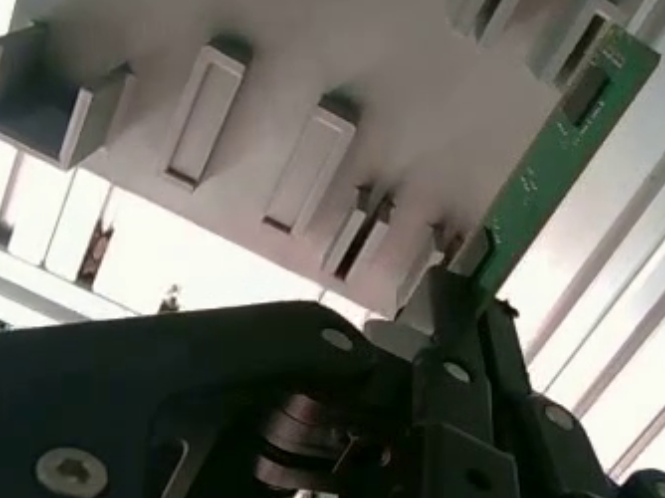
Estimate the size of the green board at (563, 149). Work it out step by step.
Real size ≈ 5.8 cm
Edges: (476, 280), (636, 40)
Size in pixels = √((636 − 476)² + (280 − 40)²) = 288 px
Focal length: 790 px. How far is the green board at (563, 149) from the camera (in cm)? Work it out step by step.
Depth = focal length × real size ÷ size in pixels = 790 × 5.8 ÷ 288 = 15.9 cm
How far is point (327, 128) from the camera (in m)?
0.309
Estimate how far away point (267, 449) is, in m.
0.112
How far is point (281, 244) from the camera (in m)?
0.343
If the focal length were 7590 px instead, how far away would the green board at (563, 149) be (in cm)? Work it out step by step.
Depth = focal length × real size ÷ size in pixels = 7590 × 5.8 ÷ 288 = 152.9 cm
